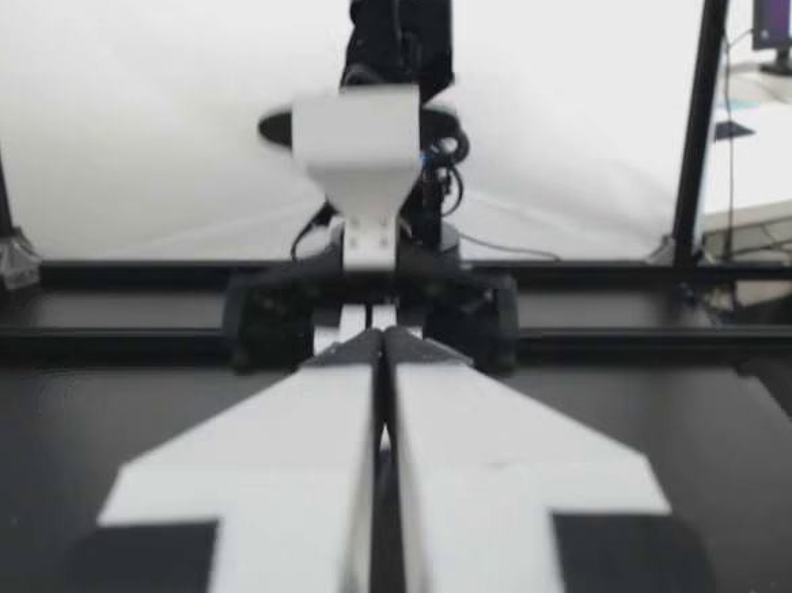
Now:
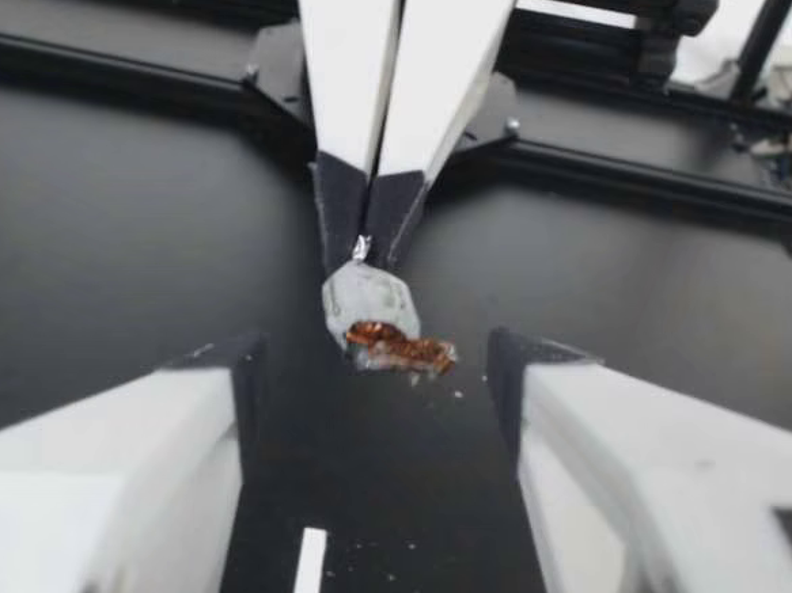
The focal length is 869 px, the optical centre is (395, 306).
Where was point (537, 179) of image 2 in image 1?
[528, 359]
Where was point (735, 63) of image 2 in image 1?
[670, 236]
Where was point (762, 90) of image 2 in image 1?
[699, 252]
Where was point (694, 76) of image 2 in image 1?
[642, 253]
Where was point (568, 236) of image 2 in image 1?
[559, 396]
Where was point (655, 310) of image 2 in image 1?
[635, 436]
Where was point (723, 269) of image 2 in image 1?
[688, 395]
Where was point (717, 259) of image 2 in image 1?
[682, 389]
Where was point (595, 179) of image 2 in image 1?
[575, 349]
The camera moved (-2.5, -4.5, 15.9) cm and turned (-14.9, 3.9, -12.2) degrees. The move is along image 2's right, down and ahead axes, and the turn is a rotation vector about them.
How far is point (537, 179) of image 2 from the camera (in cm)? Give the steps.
In image 1: (528, 359)
Lens distortion: small
Corrected for the turn = (528, 359) rotated by (14.9, -3.9, 12.2) degrees = (480, 154)
Disparity in x = 480 − 537 = -57 px
Pixels from centre = 480 − 395 = 85 px
Depth = (focal length × move right − pixels from centre × move ahead) ÷ disparity = (869 × (-2.5) − 85 × 15.9) ÷ (-57) = (-2172.5 − 1351.5) ÷ (-57) = -3524 ÷ (-57) = 61.8 cm
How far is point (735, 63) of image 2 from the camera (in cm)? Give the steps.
In image 1: (670, 236)
Lens distortion: small
Corrected for the turn = (670, 236) rotated by (14.9, -3.9, 12.2) degrees = (651, 61)
Disparity in x = 651 − 735 = -84 px
Pixels from centre = 651 − 395 = 256 px
Depth = (focal length × move right − pixels from centre × move ahead) ÷ disparity = (869 × (-2.5) − 256 × 15.9) ÷ (-84) = (-2172.5 − 4070.4) ÷ (-84) = -6242.9 ÷ (-84) = 74.3 cm
